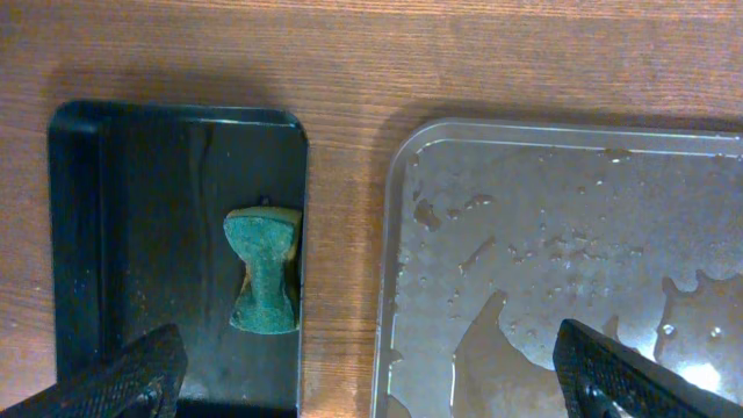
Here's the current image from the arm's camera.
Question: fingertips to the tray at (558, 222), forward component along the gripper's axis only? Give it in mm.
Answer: Roughly 186 millimeters.

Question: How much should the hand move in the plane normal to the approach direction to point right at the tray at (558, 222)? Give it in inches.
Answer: Right by 5.7 inches, down by 2.5 inches.

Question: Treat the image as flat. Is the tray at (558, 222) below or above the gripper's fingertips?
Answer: Above.

